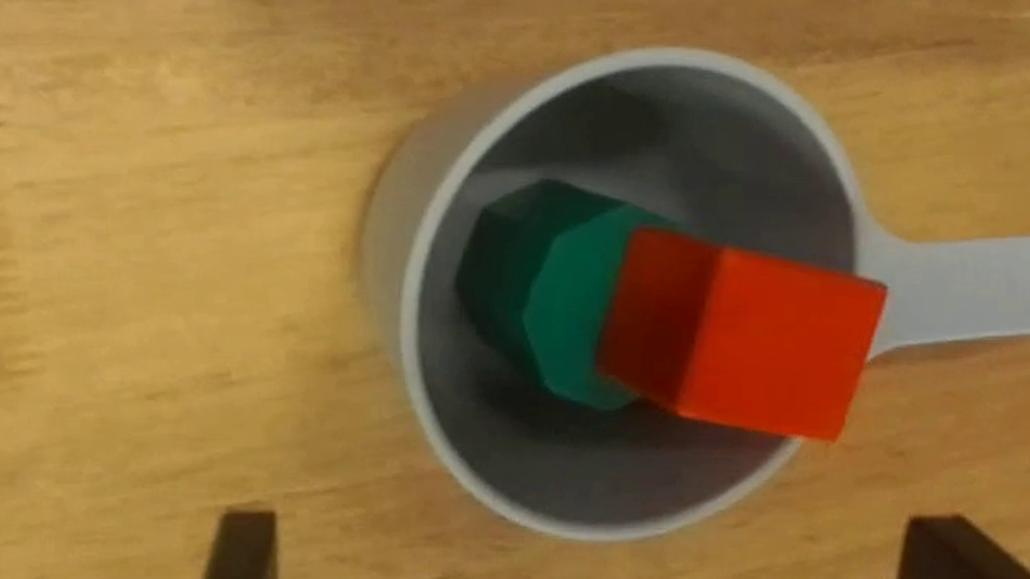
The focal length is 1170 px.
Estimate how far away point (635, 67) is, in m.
0.186
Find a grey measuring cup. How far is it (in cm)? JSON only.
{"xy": [668, 128], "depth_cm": 23.1}
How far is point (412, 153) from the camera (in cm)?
22.0
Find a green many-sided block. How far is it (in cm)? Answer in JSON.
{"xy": [541, 263], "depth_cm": 21.0}
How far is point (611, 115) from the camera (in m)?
0.234
